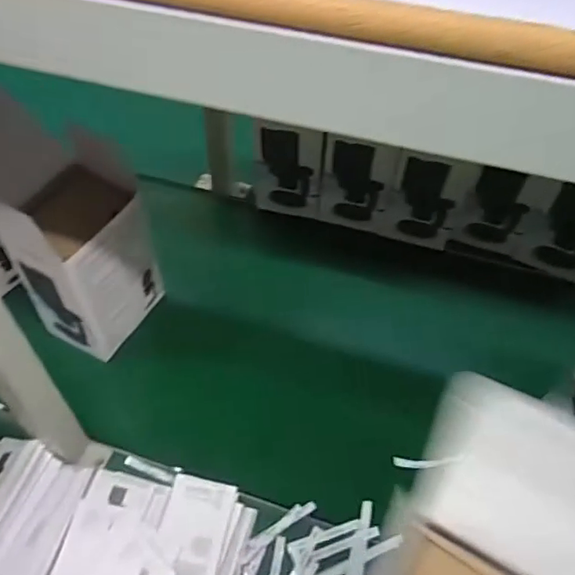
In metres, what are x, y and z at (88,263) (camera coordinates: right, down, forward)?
(-0.244, -0.030, 0.648)

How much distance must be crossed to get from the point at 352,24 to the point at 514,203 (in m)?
0.741

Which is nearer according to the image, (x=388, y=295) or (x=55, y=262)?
(x=55, y=262)

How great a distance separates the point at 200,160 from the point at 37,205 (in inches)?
14.94

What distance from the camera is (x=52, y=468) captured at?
63.9 cm

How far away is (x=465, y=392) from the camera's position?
0.380 metres

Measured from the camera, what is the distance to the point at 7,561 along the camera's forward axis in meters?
0.580

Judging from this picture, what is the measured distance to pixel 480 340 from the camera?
1136 mm

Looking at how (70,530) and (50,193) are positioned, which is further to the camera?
(50,193)

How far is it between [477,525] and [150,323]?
2.407 ft

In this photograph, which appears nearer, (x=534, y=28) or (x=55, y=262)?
(x=534, y=28)

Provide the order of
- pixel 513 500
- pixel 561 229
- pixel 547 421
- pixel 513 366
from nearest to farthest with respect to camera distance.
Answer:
1. pixel 547 421
2. pixel 513 500
3. pixel 561 229
4. pixel 513 366

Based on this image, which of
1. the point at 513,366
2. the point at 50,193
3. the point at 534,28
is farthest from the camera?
the point at 513,366

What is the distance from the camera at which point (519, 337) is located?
1.098 m

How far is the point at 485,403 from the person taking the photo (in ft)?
1.223

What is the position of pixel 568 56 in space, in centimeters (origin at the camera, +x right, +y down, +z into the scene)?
(9.2, -7.6, 17.6)

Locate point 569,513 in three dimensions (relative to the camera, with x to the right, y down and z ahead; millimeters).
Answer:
(193, 154, 374)

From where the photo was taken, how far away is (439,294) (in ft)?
3.776

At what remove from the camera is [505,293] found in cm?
109.2

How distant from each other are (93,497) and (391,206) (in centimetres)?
61.8

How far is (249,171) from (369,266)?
0.351 metres

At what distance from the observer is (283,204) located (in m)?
0.957

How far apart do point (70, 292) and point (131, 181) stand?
0.163m
